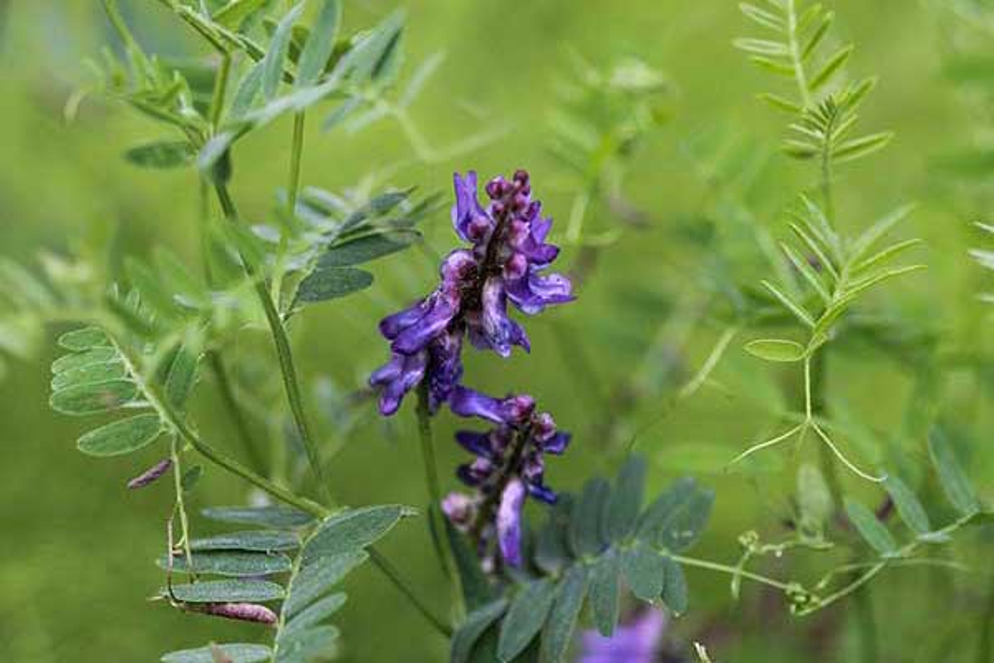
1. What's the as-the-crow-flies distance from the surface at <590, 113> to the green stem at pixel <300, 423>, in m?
0.159 metres
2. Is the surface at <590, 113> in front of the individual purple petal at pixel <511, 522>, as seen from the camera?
No
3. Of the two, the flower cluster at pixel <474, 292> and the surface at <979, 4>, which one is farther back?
The surface at <979, 4>
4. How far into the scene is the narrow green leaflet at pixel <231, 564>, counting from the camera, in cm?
30.0 centimetres
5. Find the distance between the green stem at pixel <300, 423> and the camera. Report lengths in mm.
300 millimetres
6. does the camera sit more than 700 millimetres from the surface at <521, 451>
No
